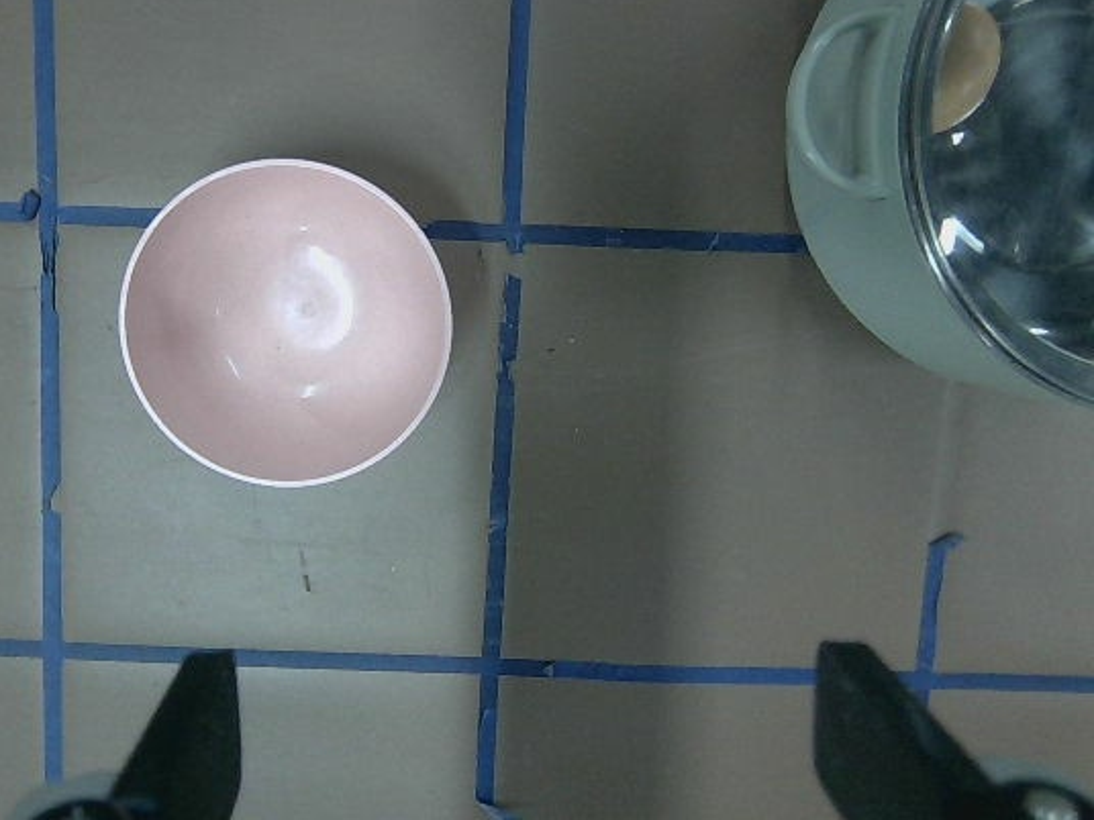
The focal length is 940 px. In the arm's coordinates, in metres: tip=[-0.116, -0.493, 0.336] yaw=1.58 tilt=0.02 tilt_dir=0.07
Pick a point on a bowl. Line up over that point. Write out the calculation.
Bowl: pixel (288, 325)
Spot straight below the gripper: (469, 360)
Gap right in the picture: about -0.093 m
Gap up in the picture: about 0.021 m
Picture right, in the arm's axes = (cos(yaw), sin(yaw)) = (cos(1.58), sin(1.58)) = (-0.009, 1.000)
Picture up, in the arm's axes = (-sin(yaw), cos(yaw)) = (-1.000, -0.009)
Move = gap right * picture right + gap up * picture up = -0.093 * (-0.009, 1.000) + 0.021 * (-1.000, -0.009) = (-0.020, -0.093) m
New position = tip + move = (-0.116, -0.493) + (-0.020, -0.093) = (-0.136, -0.586) m
Distance to move = sqrt((-0.020)^2 + (-0.093)^2) = 0.095 m
Lined up already (within 0.02 m)? 0.095 >= 0.02, so no
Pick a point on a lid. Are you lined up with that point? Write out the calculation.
Lid: pixel (1001, 70)
Spot straight below the gripper: (469, 360)
Gap right in the picture: about 0.250 m
Gap up in the picture: about 0.141 m
Picture right, in the arm's axes = (cos(yaw), sin(yaw)) = (cos(1.58), sin(1.58)) = (-0.009, 1.000)
Picture up, in the arm's axes = (-sin(yaw), cos(yaw)) = (-1.000, -0.009)
Move = gap right * picture right + gap up * picture up = 0.250 * (-0.009, 1.000) + 0.141 * (-1.000, -0.009) = (-0.143, 0.249) m
New position = tip + move = (-0.116, -0.493) + (-0.143, 0.249) = (-0.259, -0.244) m
Distance to move = sqrt((-0.143)^2 + 0.249^2) = 0.287 m
Lined up (within 0.02 m)? 0.287 >= 0.02, so no
